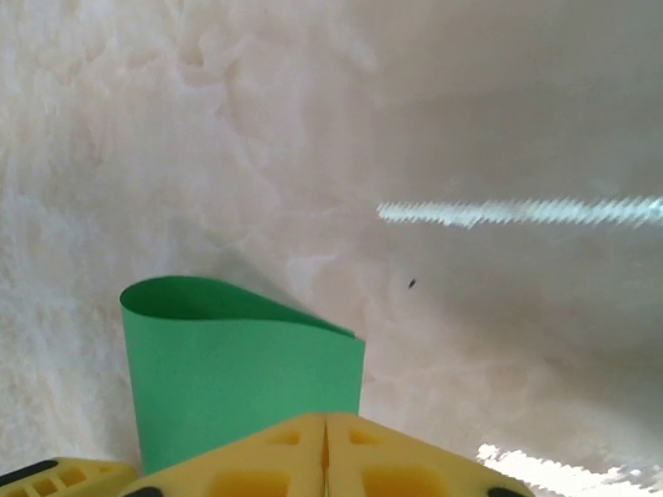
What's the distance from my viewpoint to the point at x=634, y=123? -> 3.4 in
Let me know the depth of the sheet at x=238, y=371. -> 6.0 in
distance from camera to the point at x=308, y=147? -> 5.4 in
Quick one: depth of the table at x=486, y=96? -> 4.0 in
